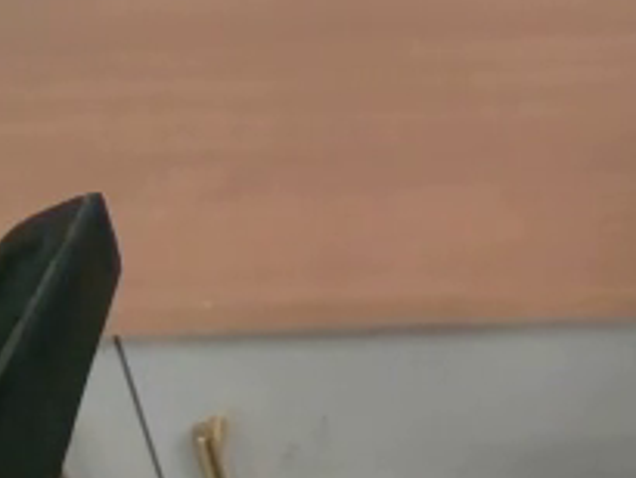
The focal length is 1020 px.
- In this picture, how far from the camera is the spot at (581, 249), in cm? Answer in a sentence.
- Relative to the camera, the spot at (581, 249) sits at a depth of 47.2 cm.
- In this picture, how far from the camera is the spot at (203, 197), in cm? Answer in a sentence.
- Relative to the camera, the spot at (203, 197) sits at a depth of 52.8 cm.
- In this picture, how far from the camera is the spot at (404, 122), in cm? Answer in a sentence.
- Relative to the camera, the spot at (404, 122) sits at a depth of 57.3 cm.
